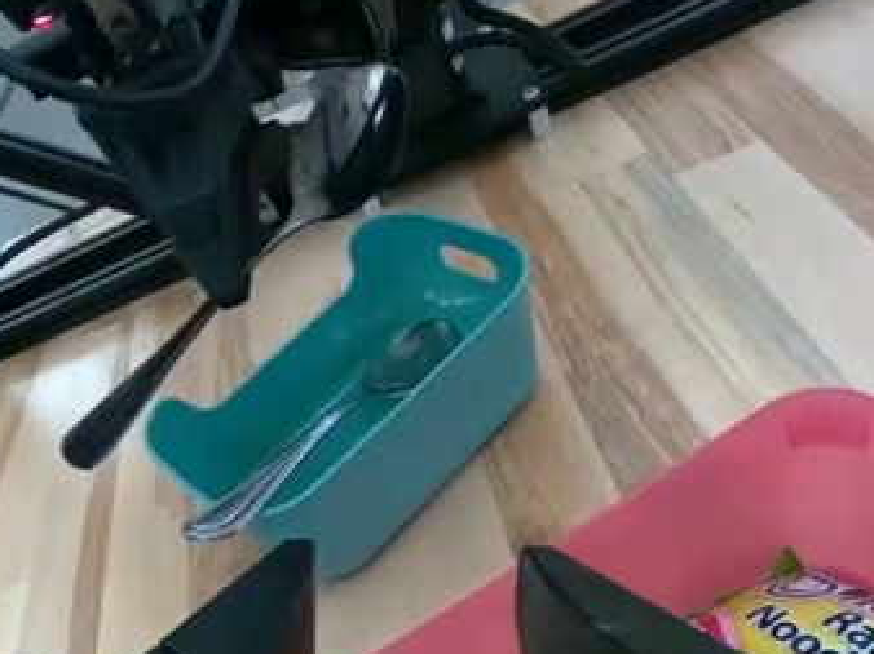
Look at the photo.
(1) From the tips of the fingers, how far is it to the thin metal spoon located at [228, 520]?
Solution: around 175 mm
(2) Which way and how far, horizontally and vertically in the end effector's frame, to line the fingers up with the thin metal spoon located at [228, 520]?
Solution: 48 mm to the left, 68 mm down
